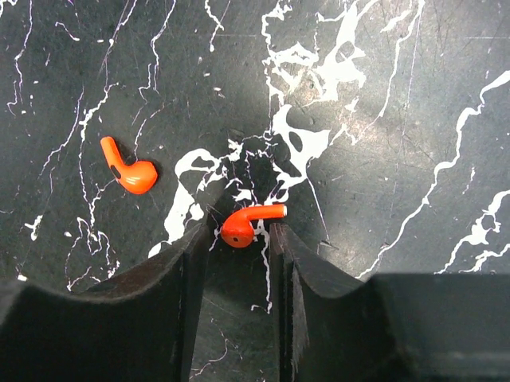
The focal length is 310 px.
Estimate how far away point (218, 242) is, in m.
0.16
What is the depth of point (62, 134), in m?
0.16
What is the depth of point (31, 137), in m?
0.16
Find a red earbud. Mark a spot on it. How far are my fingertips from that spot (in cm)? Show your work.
Where the fingertips would meet: at (238, 229), depth ~ 14.9 cm
Red earbud: at (139, 177), depth ~ 14.4 cm
Ahead = object depth - fingertip depth = 14.4 - 14.9 = -0.5 cm
Right of the fingertips ~ -4.6 cm
Down from the fingertips ~ -2.5 cm
Straight-line distance = sqrt(ahead**2 + right**2 + down**2) = sqrt((-0.5)**2 + (-4.6)**2 + (-2.5)**2) = 5.3 cm
